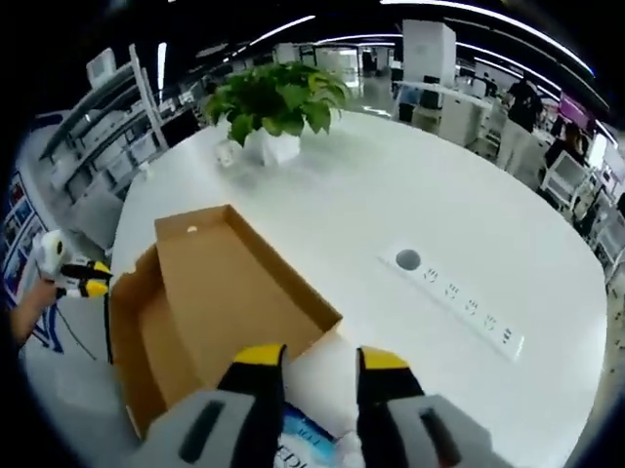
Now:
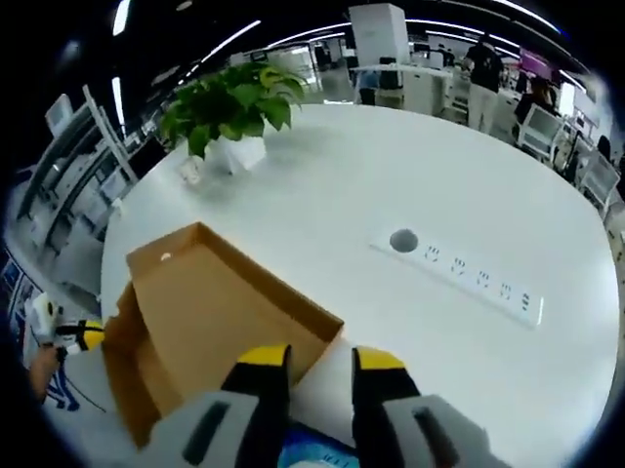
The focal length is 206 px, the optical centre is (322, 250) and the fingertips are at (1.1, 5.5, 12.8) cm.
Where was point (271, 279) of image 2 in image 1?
[288, 269]
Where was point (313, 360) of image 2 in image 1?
[312, 345]
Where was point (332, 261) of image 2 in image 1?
[342, 265]
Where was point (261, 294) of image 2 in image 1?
[274, 281]
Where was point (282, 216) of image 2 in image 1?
[306, 215]
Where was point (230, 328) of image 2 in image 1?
[243, 304]
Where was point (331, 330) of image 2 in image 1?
[331, 322]
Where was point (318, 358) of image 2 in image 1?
[312, 344]
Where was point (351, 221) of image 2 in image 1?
[365, 233]
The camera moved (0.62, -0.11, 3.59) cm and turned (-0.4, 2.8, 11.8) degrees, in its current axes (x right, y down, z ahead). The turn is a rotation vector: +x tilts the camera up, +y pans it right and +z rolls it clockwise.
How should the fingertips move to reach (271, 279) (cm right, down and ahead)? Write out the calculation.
Same point in image 1: (288, 269)
Lens distortion: too large to triangulate
Estimated depth ≈ 22.9 cm
Right of the camera = (x - centre x) · depth / focal length = (271 - 322) · 22.9 / 206 = -5.7 cm
Down from the camera = (y - centre y) · depth / focal length = (279 - 250) · 22.9 / 206 = 3.2 cm
From the fingertips = (right, down, depth) - fingertips = (-5.7, 3.2, 22.9) - (1.1, 5.5, 12.8) = (-6.8, -2.3, 10.1) cm
If I closed now, would that point be between the fingertips? no
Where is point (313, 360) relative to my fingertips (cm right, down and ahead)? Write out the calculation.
Same point in image 1: (312, 345)
Lens distortion: too large to triangulate
Estimated depth ≈ 19.3 cm
Right of the camera ≈ -0.8 cm
Down from the camera ≈ 11.5 cm
From the fingertips = (right, down, depth) - fingertips = (-0.8, 11.5, 19.3) - (1.1, 5.5, 12.8) = (-1.9, 6.0, 6.5) cm
If I closed now, would that point be between the fingertips? no
